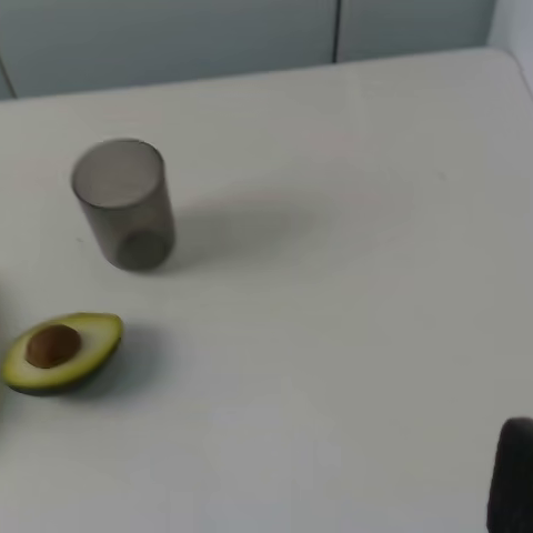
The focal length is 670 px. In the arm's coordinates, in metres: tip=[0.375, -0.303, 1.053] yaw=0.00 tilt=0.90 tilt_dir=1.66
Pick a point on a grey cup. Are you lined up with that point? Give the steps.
Grey cup: at (123, 202)
Spot straight below the gripper: below the picture
Offset right in the picture ≈ -0.101 m
Offset up in the picture ≈ 0.257 m
Picture right, in the arm's axes = (cos(yaw), sin(yaw)) = (cos(0.00), sin(0.00)) = (1.000, 0.000)
Picture up, in the arm's axes = (-sin(yaw), cos(yaw)) = (0.000, 1.000)
Move = offset right * picture right + offset up * picture up = -0.101 * (1.000, 0.000) + 0.257 * (0.000, 1.000) = (-0.101, 0.257) m
New position = tip + move = (0.375, -0.303) + (-0.101, 0.257) = (0.274, -0.046) m
Length of the move = sqrt((-0.101)^2 + 0.257^2) = 0.276 m
Lined up (within 0.02 m)? 0.276 >= 0.02, so no
